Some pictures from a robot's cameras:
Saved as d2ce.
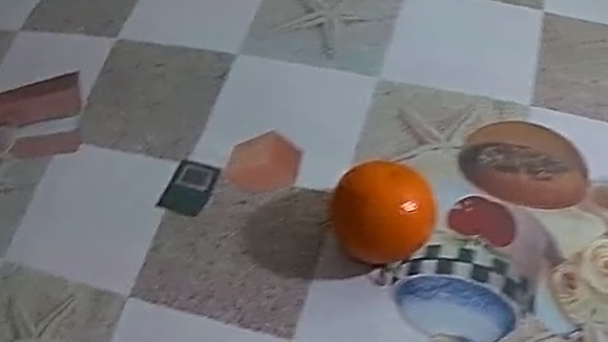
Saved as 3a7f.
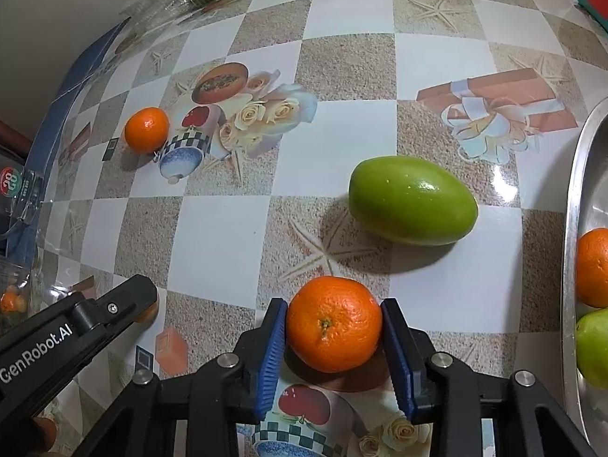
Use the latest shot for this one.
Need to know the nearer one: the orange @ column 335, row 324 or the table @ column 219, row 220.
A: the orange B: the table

A

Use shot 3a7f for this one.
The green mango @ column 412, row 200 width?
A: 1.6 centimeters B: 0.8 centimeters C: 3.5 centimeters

C

